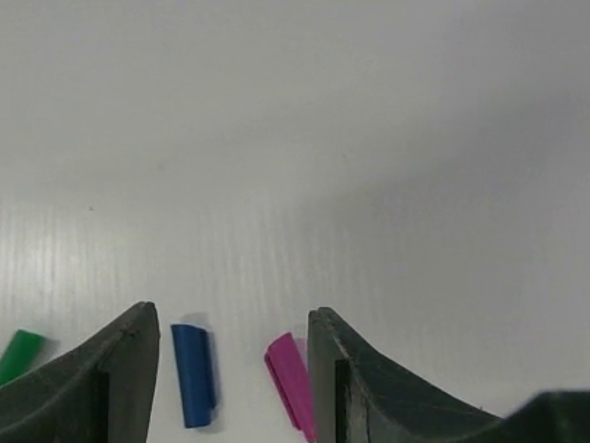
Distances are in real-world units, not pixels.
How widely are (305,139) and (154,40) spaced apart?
0.305ft

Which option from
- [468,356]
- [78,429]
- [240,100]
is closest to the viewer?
[78,429]

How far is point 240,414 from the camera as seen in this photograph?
0.743ft

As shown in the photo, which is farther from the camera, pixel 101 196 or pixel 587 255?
pixel 101 196

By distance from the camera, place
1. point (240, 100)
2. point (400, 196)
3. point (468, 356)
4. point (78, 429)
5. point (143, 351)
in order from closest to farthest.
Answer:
point (78, 429), point (143, 351), point (468, 356), point (400, 196), point (240, 100)

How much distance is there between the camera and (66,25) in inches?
11.32

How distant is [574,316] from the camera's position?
0.731 feet

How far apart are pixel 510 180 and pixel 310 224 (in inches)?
3.26

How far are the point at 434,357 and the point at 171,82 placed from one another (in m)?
0.170

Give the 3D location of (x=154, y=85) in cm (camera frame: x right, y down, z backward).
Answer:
(-6.7, -6.4, -27.2)

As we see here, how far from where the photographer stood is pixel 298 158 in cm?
25.3

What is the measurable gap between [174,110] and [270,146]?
0.050m

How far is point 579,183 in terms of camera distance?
23.6 cm

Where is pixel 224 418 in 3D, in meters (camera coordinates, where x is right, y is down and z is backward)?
(-0.029, 0.079, -0.227)

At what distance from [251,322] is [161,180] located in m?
0.077

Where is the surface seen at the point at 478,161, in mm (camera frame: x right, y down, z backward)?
(75, -24, -244)

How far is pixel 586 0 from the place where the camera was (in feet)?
0.844

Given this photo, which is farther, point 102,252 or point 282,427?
point 102,252

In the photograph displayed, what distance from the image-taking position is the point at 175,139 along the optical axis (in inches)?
10.35

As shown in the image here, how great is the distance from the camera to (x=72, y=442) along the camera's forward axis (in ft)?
0.264

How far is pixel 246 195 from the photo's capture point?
9.91 inches

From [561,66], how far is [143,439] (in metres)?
0.222
